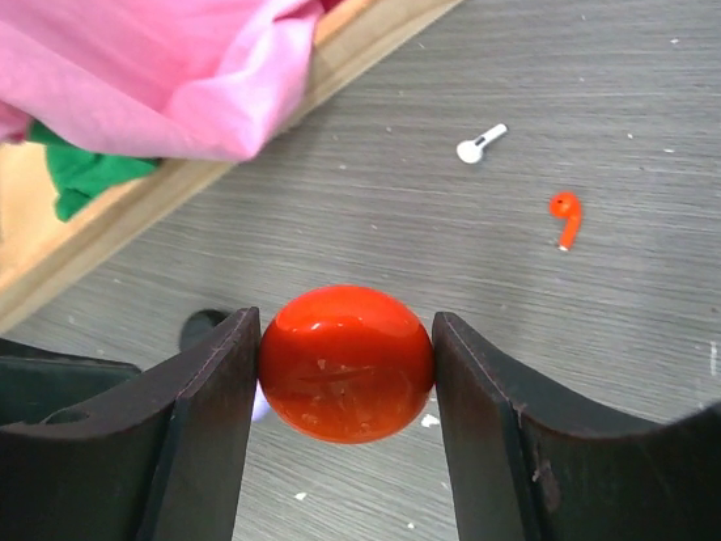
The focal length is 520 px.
1. Give me the difference in range between the spot at (329,294) and the spot at (487,484), the first being farther.
[A] 5 cm [B] 9 cm
[A] 5 cm
2. What is the Euclidean distance between the spot at (618,198) and the spot at (474,71)?
[A] 13 cm [B] 7 cm
[A] 13 cm
3. please estimate depth for the spot at (606,216)
[A] 18 cm [B] 29 cm [C] 45 cm [D] 71 cm
[B] 29 cm
4. Where along the depth axis is the spot at (618,198), counting from the camera?
[A] 29 cm [B] 58 cm [C] 116 cm [D] 14 cm
[A] 29 cm
5. From the viewpoint of this shot, is the spot at (474,257) under 20 cm away?
[A] Yes [B] No
[B] No
6. Give the depth of the spot at (474,71) relative to the camera.
[A] 68 cm [B] 34 cm
[B] 34 cm
